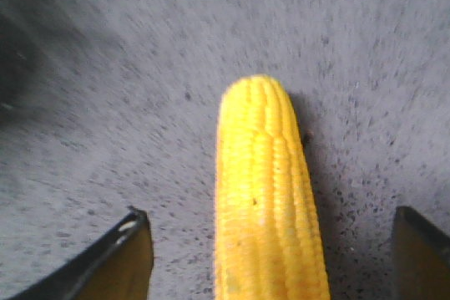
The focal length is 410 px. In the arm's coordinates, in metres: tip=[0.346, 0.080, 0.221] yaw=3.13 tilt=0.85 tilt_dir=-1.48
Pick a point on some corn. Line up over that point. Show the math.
Corn: at (271, 282)
Spot straight below the gripper: (288, 267)
Offset right in the picture ≈ -0.007 m
Offset up in the picture ≈ -0.006 m
Picture right, in the arm's axes = (cos(yaw), sin(yaw)) = (cos(3.13), sin(3.13)) = (-1.000, 0.012)
Picture up, in the arm's axes = (-sin(yaw), cos(yaw)) = (-0.012, -1.000)
Move = offset right × picture right + offset up × picture up = -0.007 × (-1.000, 0.012) + (-0.006) × (-0.012, -1.000) = (0.007, 0.006) m
New position = tip + move = (0.346, 0.080) + (0.007, 0.006) = (0.353, 0.086) m
Distance to move = √(0.007² + 0.006²) = 0.009 m
Lined up to begin with (within 0.02 m)? 0.009 < 0.02, so yes
